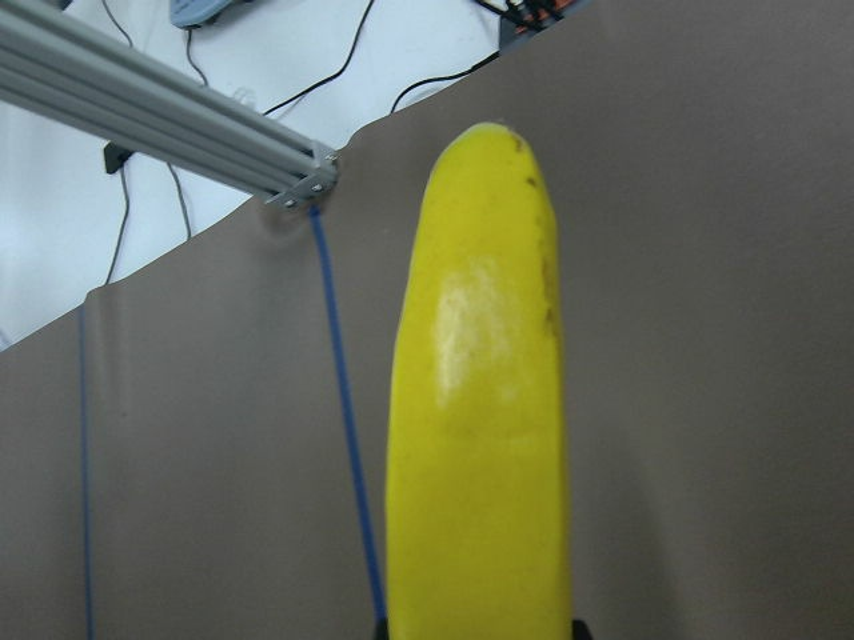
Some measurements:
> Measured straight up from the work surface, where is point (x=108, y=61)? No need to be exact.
185 mm
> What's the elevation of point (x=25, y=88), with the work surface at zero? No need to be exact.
217 mm
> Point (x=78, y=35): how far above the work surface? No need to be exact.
205 mm
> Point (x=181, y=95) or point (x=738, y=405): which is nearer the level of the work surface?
Point (x=738, y=405)
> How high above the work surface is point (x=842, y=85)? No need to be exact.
0 mm
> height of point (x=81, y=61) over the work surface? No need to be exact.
200 mm
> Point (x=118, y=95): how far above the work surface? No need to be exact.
174 mm
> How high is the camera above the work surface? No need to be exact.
353 mm
